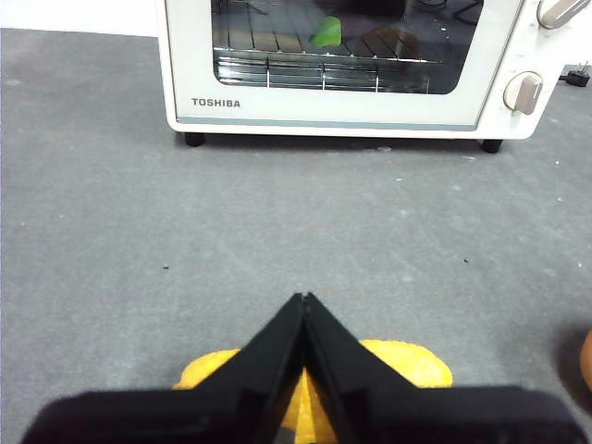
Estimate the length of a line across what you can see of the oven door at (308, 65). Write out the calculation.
Actual size ≈ 28.7 cm
Edges: (171, 65), (497, 65)
Size in the image = 497 − 171 = 326 px
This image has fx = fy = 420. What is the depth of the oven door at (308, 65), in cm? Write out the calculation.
Depth = focal length × actual size / size in the image = 420 × 28.7 / 326 = 37.0 cm
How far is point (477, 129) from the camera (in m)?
0.42
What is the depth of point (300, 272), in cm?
29.5
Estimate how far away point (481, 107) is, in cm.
41.1
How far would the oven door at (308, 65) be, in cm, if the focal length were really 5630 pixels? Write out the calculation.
Depth = focal length × actual size / size in the image = 5630 × 28.7 / 326 = 495.6 cm
